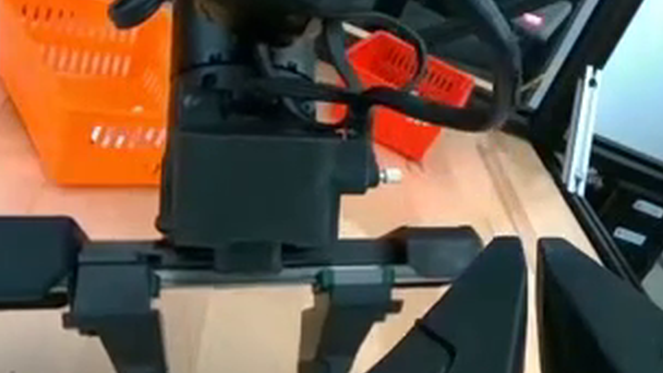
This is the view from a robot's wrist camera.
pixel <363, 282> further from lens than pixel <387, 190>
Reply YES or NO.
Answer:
NO
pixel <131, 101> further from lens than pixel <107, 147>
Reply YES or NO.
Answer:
YES
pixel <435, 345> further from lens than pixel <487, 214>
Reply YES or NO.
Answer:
NO
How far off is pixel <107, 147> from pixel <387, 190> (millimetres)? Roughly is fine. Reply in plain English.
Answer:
roughly 228 mm
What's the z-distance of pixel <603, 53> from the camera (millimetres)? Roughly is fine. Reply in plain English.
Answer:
It's roughly 766 mm from the lens.
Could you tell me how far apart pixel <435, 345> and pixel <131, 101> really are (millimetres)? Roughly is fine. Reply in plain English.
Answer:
It comes to 478 mm.
